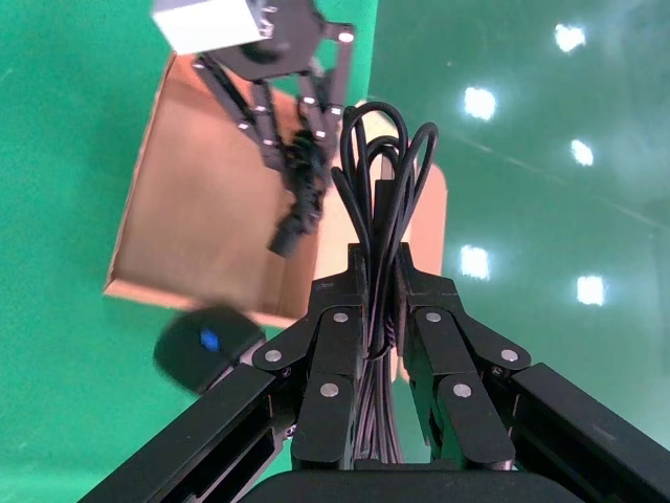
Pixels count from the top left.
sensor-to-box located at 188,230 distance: 45.7 cm
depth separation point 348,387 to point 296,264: 40.2 cm
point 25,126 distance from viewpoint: 40.5 cm
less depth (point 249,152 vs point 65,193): point 65,193
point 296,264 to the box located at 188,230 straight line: 11.4 cm
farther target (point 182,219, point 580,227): point 580,227
